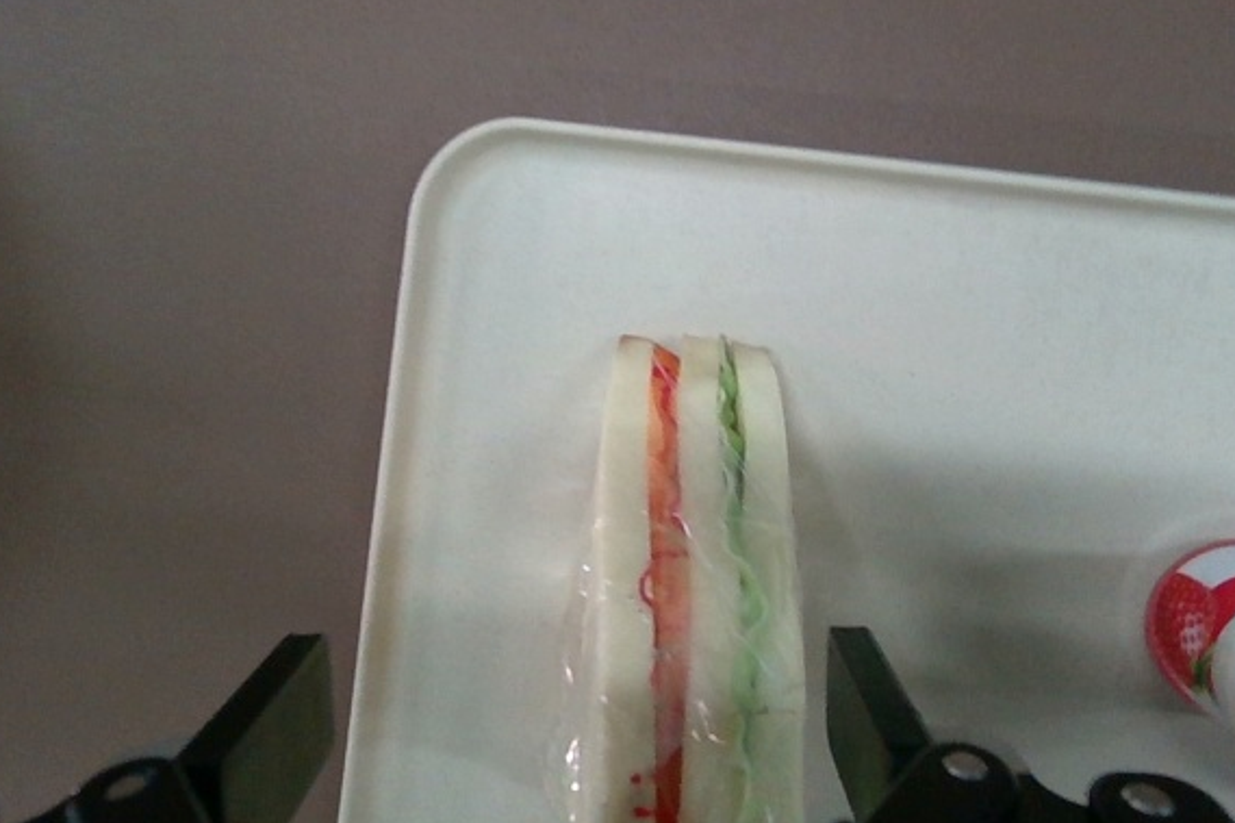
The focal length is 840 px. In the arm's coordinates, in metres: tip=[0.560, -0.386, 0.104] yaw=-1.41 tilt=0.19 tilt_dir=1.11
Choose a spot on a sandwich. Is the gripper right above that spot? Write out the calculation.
Sandwich: at (697, 606)
Spot straight below the gripper: (604, 553)
Gap right in the picture ~ 0.022 m
Gap up in the picture ~ -0.010 m
Picture right, in the arm's axes = (cos(yaw), sin(yaw)) = (cos(-1.41), sin(-1.41)) = (0.160, -0.987)
Picture up, in the arm's axes = (-sin(yaw), cos(yaw)) = (0.987, 0.160)
Move = gap right * picture right + gap up * picture up = 0.022 * (0.160, -0.987) + (-0.010) * (0.987, 0.160) = (-0.006, -0.023) m
Goal = tip + move = (0.560, -0.386) + (-0.006, -0.023) = (0.554, -0.409) m
Length of the move = sqrt((-0.006)**2 + (-0.023)**2) = 0.024 m
Lined up (within 0.02 m)? 0.024 >= 0.02, so no
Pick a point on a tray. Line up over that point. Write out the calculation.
Tray: at (979, 365)
Spot straight below the gripper: (604, 553)
Gap right in the picture ~ 0.099 m
Gap up in the picture ~ 0.037 m
Picture right, in the arm's axes = (cos(yaw), sin(yaw)) = (cos(-1.41), sin(-1.41)) = (0.160, -0.987)
Picture up, in the arm's axes = (-sin(yaw), cos(yaw)) = (0.987, 0.160)
Move = gap right * picture right + gap up * picture up = 0.099 * (0.160, -0.987) + 0.037 * (0.987, 0.160) = (0.052, -0.092) m
Goal = tip + move = (0.560, -0.386) + (0.052, -0.092) = (0.612, -0.478) m
Length of the move = sqrt(0.052**2 + (-0.092)**2) = 0.106 m
Already lined up (within 0.02 m)? 0.106 >= 0.02, so no
